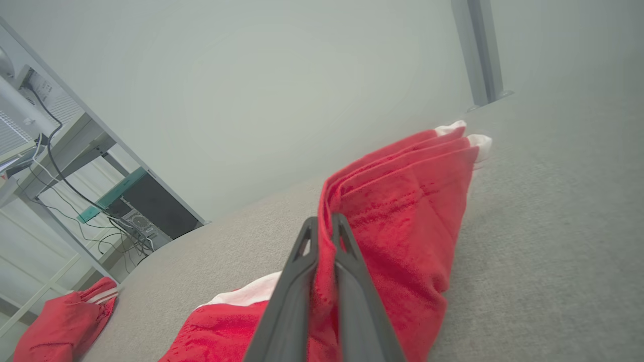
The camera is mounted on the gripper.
**Question:** What's the camera's distance to point (104,254) in m? Number only.
**Answer:** 2.082

**Question:** I'd like to know how much farther point (248,322) is than point (566,279) from where the camera is. [m] Number only.
**Answer:** 0.050

**Question:** Tell me the distance between the camera and point (529,42). [m] Number only.
**Answer:** 0.504

**Question:** Please report the distance between the lens and point (470,90). [m] Number only.
**Answer:** 0.573

**Question:** which is nearer, point (516,170) or point (44,184)
**Answer:** point (516,170)

**Question:** Checking: how far is point (44,184) from point (104,254) in m? Number only.
**Answer:** 1.381

**Question:** Judging from the image, how far is point (248,322) from point (470,90) in m? Number only.
**Answer:** 0.660

**Question:** How far would I have to move to get from point (529,42) to point (566,279) in a straight line in m? Number only.
**Answer:** 0.609

